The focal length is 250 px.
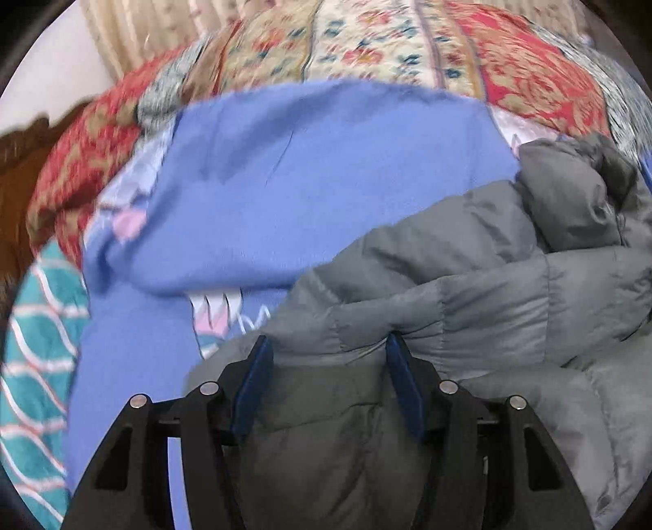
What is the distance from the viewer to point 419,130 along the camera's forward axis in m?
0.17

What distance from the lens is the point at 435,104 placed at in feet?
0.56

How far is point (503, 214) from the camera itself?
0.11m

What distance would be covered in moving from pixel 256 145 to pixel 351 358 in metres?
0.21

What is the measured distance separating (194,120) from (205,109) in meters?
0.02

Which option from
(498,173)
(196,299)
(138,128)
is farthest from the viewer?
(138,128)

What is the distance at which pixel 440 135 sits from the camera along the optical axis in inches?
6.56

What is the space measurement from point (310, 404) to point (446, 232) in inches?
4.19

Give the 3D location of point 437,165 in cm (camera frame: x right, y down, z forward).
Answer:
(8.5, -8.5, 16.4)

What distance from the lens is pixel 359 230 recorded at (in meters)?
0.17

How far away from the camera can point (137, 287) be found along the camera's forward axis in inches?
9.76

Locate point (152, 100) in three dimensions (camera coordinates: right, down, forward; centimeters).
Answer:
(-26.9, -27.6, 24.6)

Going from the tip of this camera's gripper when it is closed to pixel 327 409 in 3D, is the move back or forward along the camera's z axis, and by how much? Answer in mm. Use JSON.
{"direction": "back", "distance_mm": 24}

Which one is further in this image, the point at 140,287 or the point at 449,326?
the point at 140,287

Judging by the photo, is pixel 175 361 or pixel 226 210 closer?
pixel 175 361

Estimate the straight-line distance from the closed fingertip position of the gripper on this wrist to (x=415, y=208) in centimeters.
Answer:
10.8

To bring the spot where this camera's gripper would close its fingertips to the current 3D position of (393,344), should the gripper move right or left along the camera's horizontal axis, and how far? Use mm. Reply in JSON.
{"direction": "right", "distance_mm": 30}

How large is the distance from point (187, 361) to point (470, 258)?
20.7cm

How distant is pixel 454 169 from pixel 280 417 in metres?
0.20

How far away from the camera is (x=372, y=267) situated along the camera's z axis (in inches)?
4.79

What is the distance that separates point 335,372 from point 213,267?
0.14m

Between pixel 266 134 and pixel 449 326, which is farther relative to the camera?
pixel 266 134

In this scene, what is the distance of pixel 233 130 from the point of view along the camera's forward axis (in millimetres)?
221

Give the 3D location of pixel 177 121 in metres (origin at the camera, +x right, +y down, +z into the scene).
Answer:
(-0.202, -0.213, 0.251)

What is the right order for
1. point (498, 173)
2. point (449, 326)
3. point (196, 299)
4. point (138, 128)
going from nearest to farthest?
point (449, 326) → point (498, 173) → point (196, 299) → point (138, 128)

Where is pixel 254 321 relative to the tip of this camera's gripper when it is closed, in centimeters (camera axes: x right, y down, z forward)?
(-5.2, -0.2, 4.8)

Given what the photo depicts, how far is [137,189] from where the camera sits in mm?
250
